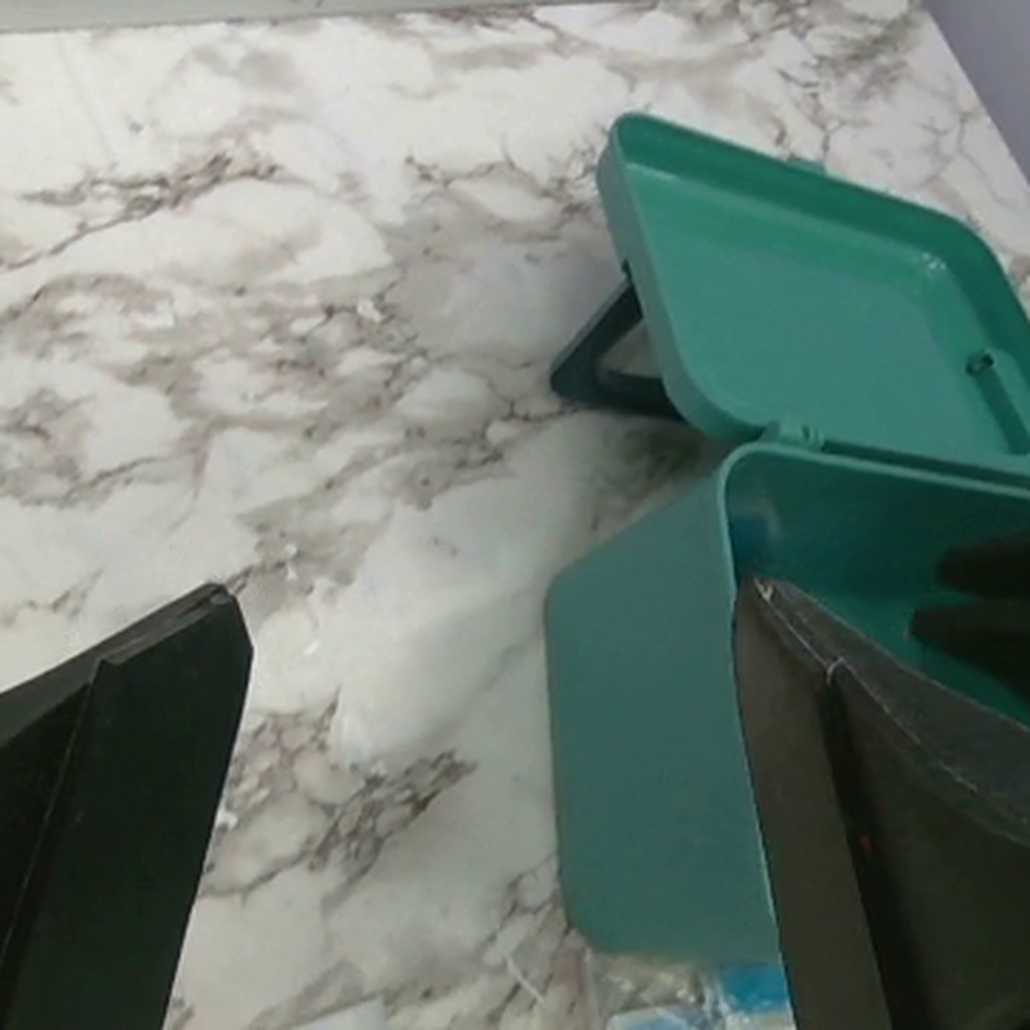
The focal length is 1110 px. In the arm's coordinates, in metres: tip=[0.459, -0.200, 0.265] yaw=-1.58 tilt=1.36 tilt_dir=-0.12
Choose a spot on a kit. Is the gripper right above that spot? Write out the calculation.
Kit: pixel (658, 709)
Where the gripper would land: (152, 843)
Error right in the image: about 0.139 m
Error up in the image: about 0.039 m
Image right, in the arm's axes = (cos(yaw), sin(yaw)) = (cos(-1.58), sin(-1.58)) = (-0.009, -1.000)
Image up, in the arm's axes = (-sin(yaw), cos(yaw)) = (1.000, -0.009)
Move = error right * image right + error up * image up = 0.139 * (-0.009, -1.000) + 0.039 * (1.000, -0.009) = (0.038, -0.139) m
New position = tip + move = (0.459, -0.200) + (0.038, -0.139) = (0.497, -0.339) m
Length of the move = sqrt(0.038^2 + (-0.139)^2) = 0.144 m
Lined up (within 0.02 m)? 0.144 >= 0.02, so no
